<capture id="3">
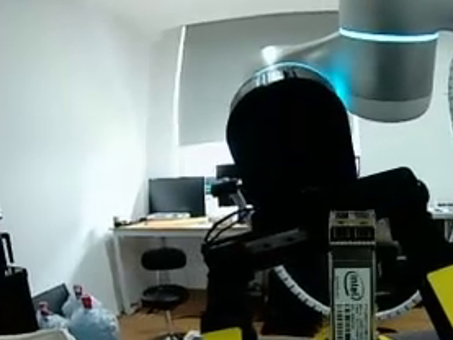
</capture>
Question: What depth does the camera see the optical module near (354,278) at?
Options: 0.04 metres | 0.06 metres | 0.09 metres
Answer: 0.09 metres

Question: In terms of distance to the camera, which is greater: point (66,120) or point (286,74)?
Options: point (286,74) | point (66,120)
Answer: point (66,120)

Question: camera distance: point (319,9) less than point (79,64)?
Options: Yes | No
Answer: No

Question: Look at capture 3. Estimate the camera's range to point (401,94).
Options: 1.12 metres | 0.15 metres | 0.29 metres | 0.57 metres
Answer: 0.29 metres

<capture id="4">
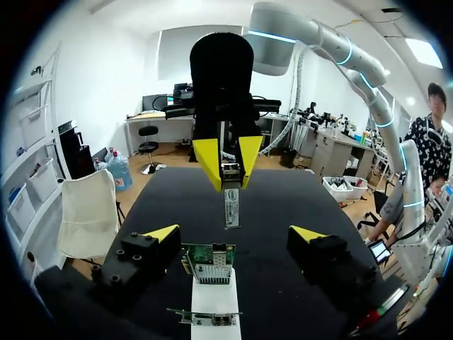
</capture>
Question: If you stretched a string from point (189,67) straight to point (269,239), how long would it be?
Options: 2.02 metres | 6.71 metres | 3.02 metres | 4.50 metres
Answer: 3.02 metres

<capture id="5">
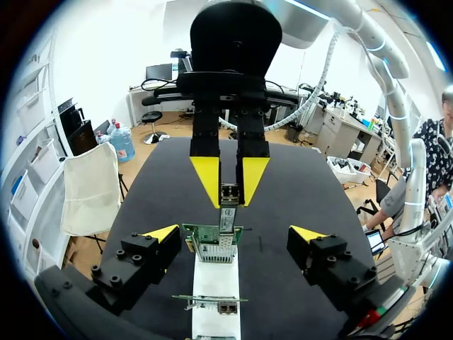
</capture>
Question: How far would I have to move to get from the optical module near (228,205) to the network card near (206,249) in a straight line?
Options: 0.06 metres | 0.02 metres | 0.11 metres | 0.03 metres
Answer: 0.11 metres

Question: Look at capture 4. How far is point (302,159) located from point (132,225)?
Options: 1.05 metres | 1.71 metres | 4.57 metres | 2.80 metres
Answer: 2.80 metres

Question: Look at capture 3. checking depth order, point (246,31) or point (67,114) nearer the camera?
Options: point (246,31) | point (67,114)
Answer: point (67,114)

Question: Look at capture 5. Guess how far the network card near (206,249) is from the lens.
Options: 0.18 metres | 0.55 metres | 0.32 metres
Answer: 0.18 metres

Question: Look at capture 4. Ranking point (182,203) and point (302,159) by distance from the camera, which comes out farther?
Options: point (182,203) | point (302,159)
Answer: point (302,159)

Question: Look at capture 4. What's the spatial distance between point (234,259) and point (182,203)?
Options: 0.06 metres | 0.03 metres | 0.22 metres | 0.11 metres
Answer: 0.22 metres

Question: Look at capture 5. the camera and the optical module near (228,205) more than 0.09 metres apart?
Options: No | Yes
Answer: Yes

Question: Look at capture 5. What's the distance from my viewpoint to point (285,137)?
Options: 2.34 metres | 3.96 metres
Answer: 2.34 metres

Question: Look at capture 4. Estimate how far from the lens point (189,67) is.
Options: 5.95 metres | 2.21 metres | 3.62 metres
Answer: 2.21 metres

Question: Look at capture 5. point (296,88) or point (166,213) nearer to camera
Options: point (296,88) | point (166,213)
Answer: point (166,213)

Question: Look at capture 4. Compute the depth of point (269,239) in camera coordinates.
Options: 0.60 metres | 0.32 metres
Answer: 0.32 metres

